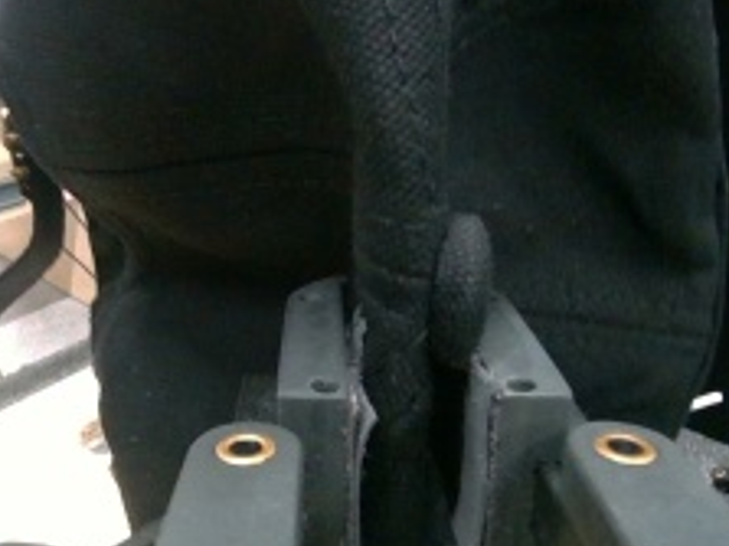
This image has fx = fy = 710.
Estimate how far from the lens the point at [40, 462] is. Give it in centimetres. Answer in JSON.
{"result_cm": 49.3}
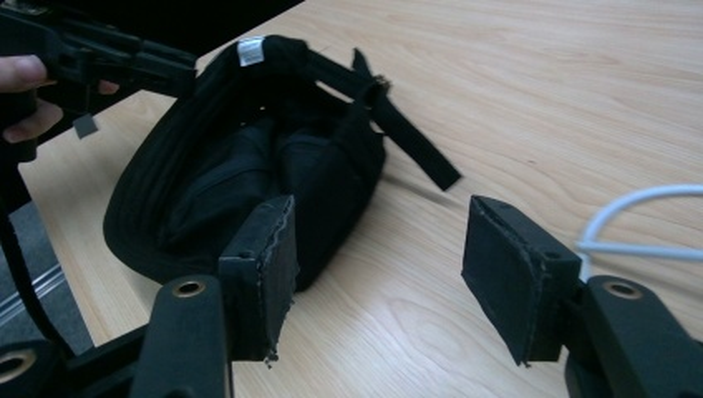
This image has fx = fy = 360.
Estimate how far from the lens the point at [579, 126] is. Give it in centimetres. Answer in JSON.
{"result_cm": 25.3}
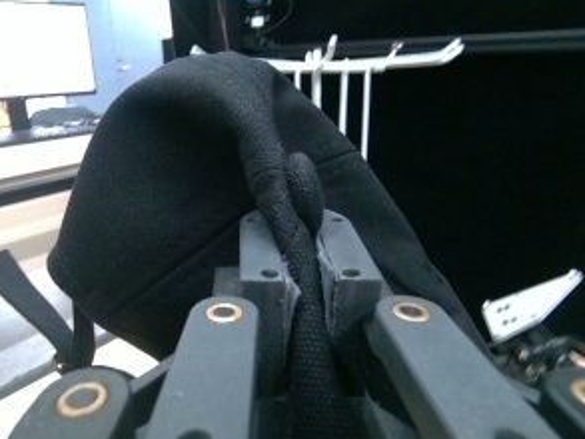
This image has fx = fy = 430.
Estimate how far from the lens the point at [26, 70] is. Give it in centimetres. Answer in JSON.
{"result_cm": 155.9}
